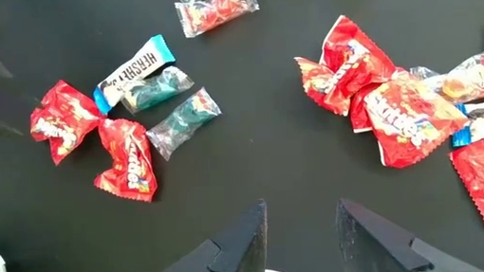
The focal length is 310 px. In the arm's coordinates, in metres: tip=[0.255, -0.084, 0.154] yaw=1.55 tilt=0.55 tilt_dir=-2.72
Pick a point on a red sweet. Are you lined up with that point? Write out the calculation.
Red sweet: pixel (63, 121)
Spot straight below the gripper: (335, 204)
Offset right in the image ≈ -0.275 m
Offset up in the image ≈ 0.082 m
Image right, in the arm's axes = (cos(yaw), sin(yaw)) = (cos(1.55), sin(1.55)) = (0.021, 1.000)
Image up, in the arm's axes = (-sin(yaw), cos(yaw)) = (-1.000, 0.021)
Move = offset right × image right + offset up × image up = -0.275 × (0.021, 1.000) + 0.082 × (-1.000, 0.021) = (-0.088, -0.273) m
Goal = tip + move = (0.255, -0.084) + (-0.088, -0.273) = (0.167, -0.357) m
Distance to move = √((-0.088)² + (-0.273)²) = 0.287 m
Lined up (within 0.02 m)? 0.287 ≥ 0.02, so no
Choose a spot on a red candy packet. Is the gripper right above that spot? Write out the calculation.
Red candy packet: pixel (128, 181)
Spot straight below the gripper: (335, 204)
Offset right in the image ≈ -0.194 m
Offset up in the image ≈ 0.020 m
Image right, in the arm's axes = (cos(yaw), sin(yaw)) = (cos(1.55), sin(1.55)) = (0.021, 1.000)
Image up, in the arm's axes = (-sin(yaw), cos(yaw)) = (-1.000, 0.021)
Move = offset right × image right + offset up × image up = -0.194 × (0.021, 1.000) + 0.020 × (-1.000, 0.021) = (-0.024, -0.194) m
Goal = tip + move = (0.255, -0.084) + (-0.024, -0.194) = (0.231, -0.278) m
Distance to move = √((-0.024)² + (-0.194)²) = 0.195 m
Lined up (within 0.02 m)? 0.195 ≥ 0.02, so no
